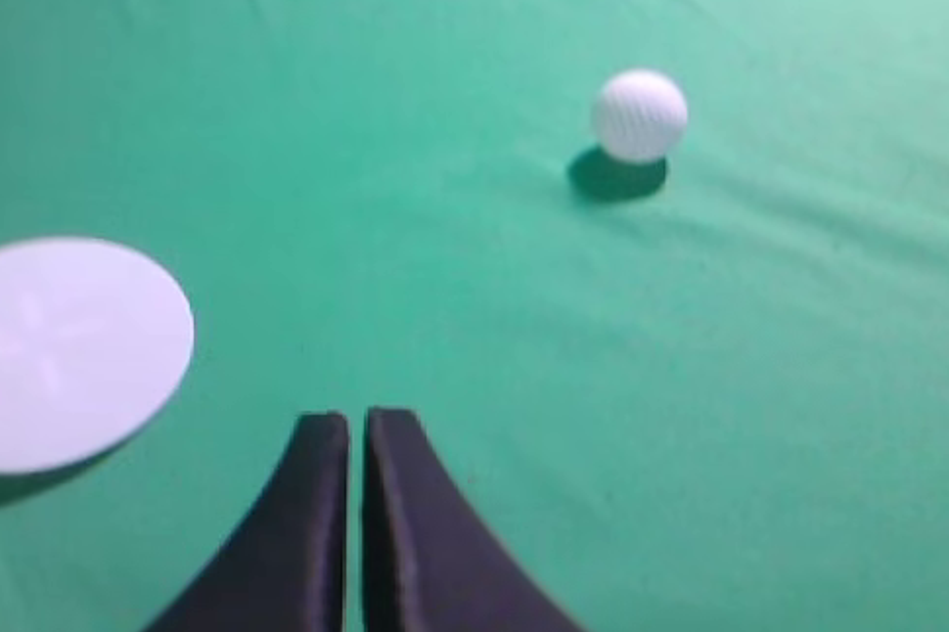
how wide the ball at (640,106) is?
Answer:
Approximately 1.5 inches.
